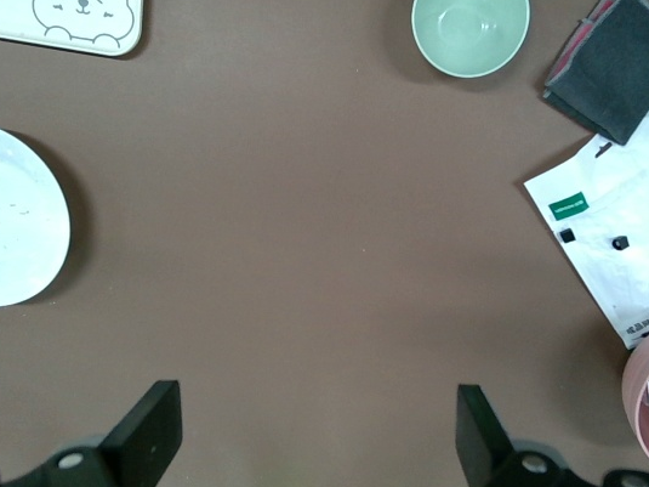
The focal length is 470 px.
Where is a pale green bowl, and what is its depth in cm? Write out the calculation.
Position in the image: (470, 6)
Endpoints: (411, 15), (529, 15)
Apparent span = 529 − 411 = 118 px
Real span ≈ 12.1 cm
Distance = focal length × real span ÷ apparent span = 470 × 12.1 ÷ 118 = 48.2 cm
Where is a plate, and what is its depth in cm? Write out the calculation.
Position in the image: (15, 209)
Endpoints: (16, 139), (16, 303)
Apparent span = 303 − 139 = 164 px
Real span ≈ 20.3 cm
Distance = focal length × real span ÷ apparent span = 470 × 20.3 ÷ 164 = 58.2 cm
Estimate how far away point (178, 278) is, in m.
0.60
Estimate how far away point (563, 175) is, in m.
0.55
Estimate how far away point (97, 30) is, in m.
0.54
